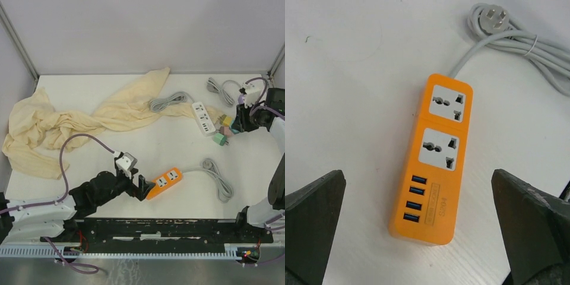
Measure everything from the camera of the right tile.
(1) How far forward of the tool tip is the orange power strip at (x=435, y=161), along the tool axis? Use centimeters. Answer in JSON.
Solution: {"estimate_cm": 5}
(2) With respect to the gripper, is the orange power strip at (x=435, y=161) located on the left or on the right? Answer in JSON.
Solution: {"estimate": "right"}
